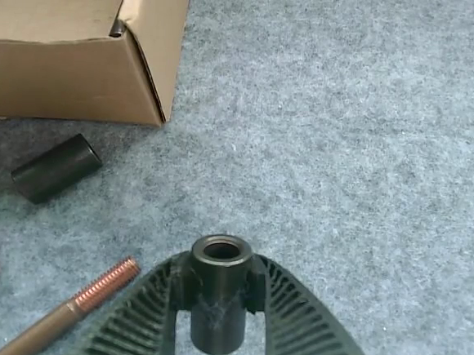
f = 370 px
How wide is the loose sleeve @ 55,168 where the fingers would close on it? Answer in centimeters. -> 1.8 cm
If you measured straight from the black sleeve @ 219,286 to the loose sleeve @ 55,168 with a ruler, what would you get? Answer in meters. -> 0.101 m
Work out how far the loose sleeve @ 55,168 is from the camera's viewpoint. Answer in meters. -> 0.162 m
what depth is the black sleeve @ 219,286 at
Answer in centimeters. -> 10.6 cm
